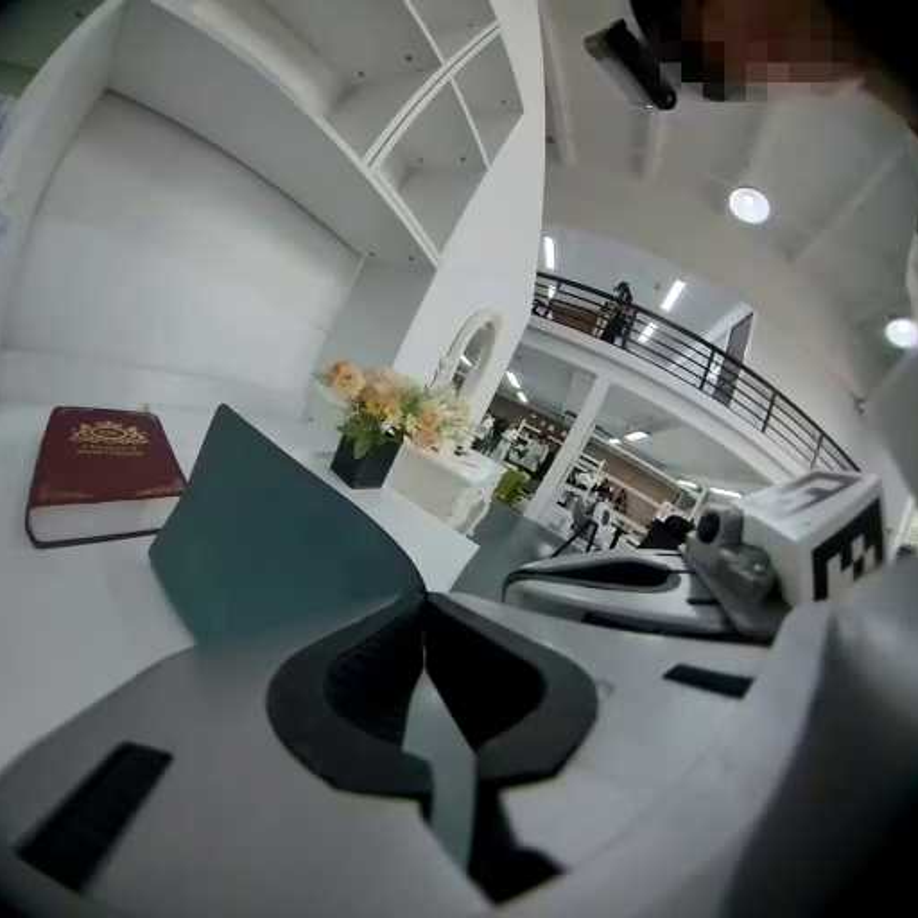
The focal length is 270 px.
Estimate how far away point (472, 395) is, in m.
1.810
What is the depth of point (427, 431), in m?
0.396
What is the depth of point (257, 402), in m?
0.613
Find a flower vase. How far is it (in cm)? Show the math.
Pixel: (370, 470)
Endpoints: (332, 462), (391, 465)
Apparent size = √((391 − 332)² + (465 − 462)²) = 59 px
Physical size ≈ 12.5 cm
Depth = focal length × physical size / apparent size = 270 × 12.5 / 59 = 57.2 cm
